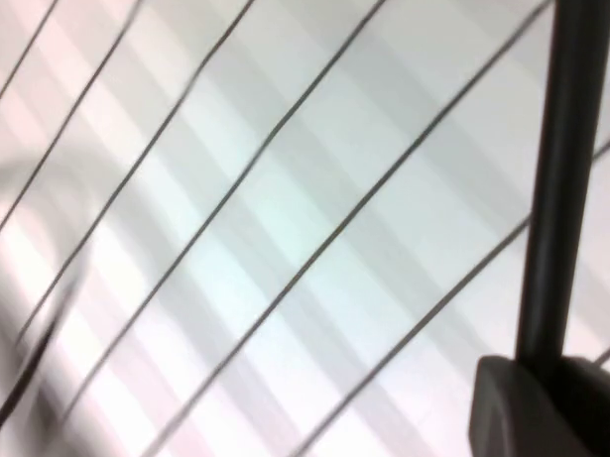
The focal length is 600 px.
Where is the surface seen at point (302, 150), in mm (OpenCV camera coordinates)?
(-1, -36, 280)

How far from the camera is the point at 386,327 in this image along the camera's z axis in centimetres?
26.5

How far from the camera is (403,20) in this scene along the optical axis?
0.261m

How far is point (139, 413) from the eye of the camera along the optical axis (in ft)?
1.034

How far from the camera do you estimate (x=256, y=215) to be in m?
0.288

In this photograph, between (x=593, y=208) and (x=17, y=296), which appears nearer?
(x=593, y=208)

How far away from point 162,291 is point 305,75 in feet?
0.428

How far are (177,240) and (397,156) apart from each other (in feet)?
0.392

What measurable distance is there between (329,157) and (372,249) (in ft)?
0.152

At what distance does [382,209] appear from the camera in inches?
10.45

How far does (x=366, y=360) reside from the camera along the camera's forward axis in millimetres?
269

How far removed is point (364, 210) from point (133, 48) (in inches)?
5.91

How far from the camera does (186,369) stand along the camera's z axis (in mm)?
303

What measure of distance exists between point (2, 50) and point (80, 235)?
11.8 centimetres

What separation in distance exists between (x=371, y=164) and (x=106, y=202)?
14.7cm

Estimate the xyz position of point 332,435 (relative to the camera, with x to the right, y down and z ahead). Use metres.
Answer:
(0.013, 0.095, 0.274)

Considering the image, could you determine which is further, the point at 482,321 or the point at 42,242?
the point at 42,242

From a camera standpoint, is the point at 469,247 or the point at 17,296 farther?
the point at 17,296

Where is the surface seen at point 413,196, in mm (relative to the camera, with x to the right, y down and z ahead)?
(47, -14, 260)

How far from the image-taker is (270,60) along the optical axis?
28.6 cm

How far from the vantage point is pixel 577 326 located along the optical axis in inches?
9.27
